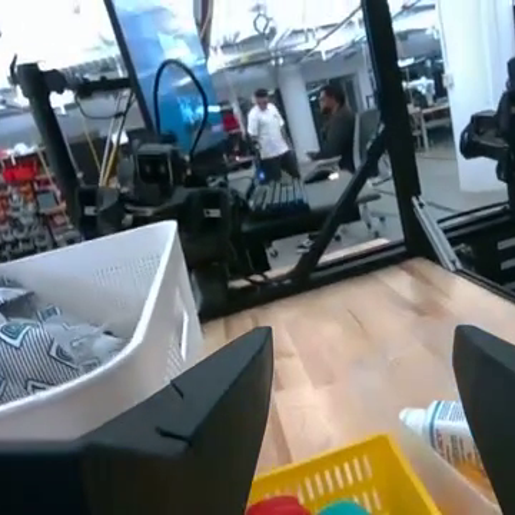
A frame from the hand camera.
Teleop check — nudging the hand 0.067 m forward, would it still be short of the yellow tray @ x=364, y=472? (Y/N)
Y
In the tool frame, what's the up-or-down component of the offset to the yellow tray from the tool axis? Use a full sentence.
The TCP, moving up or down in the tool frame to center on the yellow tray, needs to go 0.200 m down.
